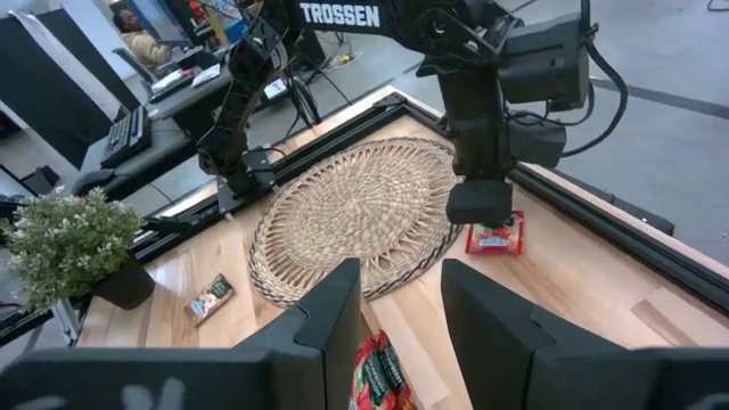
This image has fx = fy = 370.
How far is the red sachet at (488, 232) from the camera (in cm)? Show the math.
Actual span ≈ 6.3 cm
Edges: (468, 232), (523, 232)
Span in the image = 523 − 468 = 55 px
Depth = focal length × actual span / span in the image = 370 × 6.3 / 55 = 42.4 cm
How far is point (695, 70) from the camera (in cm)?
181.8
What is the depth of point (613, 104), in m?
1.859
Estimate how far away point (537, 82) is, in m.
0.314
